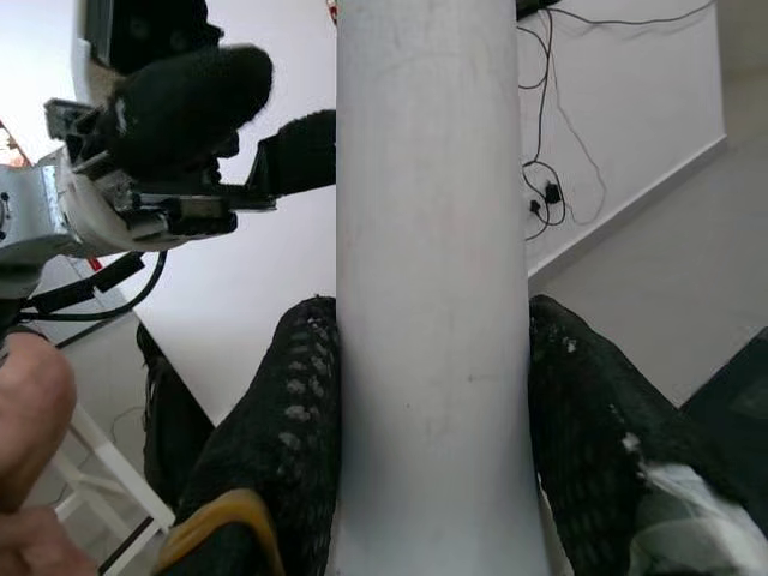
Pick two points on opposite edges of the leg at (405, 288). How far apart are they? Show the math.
Actual size ≈ 3.3 cm
Edge pixels: (336, 288), (527, 288)
Size in the image = 527 − 336 = 191 px
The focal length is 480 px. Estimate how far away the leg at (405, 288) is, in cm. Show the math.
Depth = focal length × actual size ÷ size in the image = 480 × 3.3 ÷ 191 = 8.3 cm
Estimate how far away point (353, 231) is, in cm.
8.3
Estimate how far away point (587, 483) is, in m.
0.06
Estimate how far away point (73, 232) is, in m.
0.22
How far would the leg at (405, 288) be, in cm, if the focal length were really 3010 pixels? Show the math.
Depth = focal length × actual size ÷ size in the image = 3010 × 3.3 ÷ 191 = 52.0 cm
